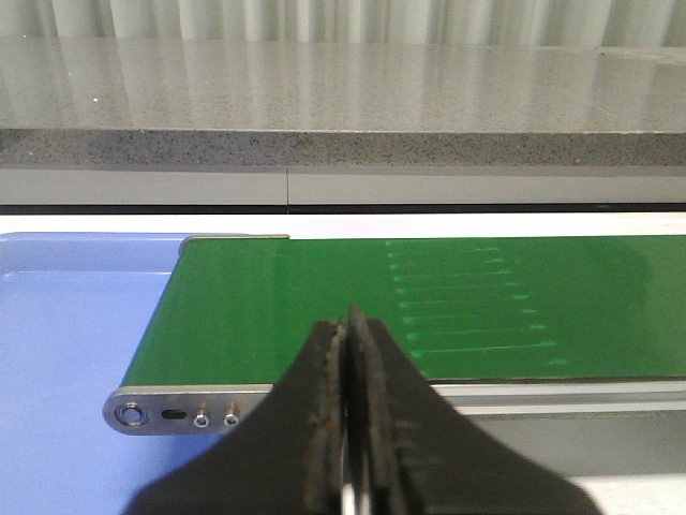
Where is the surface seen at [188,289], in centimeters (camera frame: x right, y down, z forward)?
(-9.9, 3.5, 33.4)

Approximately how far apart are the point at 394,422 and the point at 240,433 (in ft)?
0.069

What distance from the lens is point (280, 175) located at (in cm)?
57.6

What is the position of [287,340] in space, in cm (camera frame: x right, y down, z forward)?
(-3.1, 5.9, 29.2)

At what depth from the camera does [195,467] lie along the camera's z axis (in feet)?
0.205

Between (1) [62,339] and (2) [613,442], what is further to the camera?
(1) [62,339]

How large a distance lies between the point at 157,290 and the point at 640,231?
1.550ft

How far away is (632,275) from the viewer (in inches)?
13.94

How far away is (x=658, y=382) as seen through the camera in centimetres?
27.1

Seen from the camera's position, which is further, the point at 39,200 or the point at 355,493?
the point at 39,200

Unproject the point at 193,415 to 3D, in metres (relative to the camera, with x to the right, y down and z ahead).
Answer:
(-0.074, 0.089, 0.260)

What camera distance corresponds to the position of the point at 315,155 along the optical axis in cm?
55.6

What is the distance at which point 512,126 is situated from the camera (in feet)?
1.870

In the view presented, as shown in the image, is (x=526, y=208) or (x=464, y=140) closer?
(x=464, y=140)

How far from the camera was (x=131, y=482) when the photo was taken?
290 mm

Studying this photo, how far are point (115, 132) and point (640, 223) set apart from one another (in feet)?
1.806

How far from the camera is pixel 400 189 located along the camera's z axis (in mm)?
591

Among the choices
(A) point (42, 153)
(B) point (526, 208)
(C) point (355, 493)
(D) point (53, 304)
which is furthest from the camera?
(B) point (526, 208)

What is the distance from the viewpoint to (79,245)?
1.523 feet

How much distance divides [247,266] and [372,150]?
24.5 centimetres

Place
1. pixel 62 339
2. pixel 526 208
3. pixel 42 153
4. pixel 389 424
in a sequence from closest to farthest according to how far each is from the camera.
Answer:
pixel 389 424, pixel 62 339, pixel 42 153, pixel 526 208

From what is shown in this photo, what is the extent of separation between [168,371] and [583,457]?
23.9cm

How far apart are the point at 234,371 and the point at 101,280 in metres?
0.248
